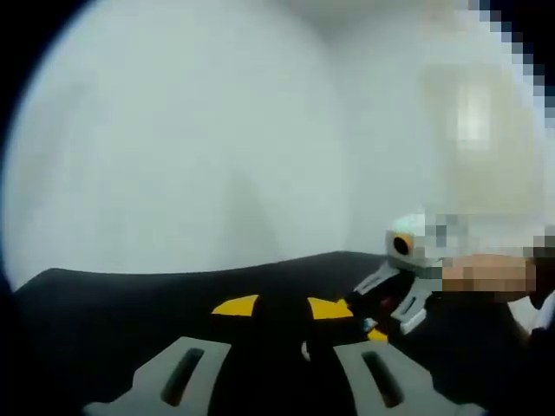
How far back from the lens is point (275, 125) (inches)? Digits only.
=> 22.9
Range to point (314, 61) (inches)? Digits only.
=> 27.8
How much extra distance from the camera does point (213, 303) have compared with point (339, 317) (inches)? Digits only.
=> 7.4
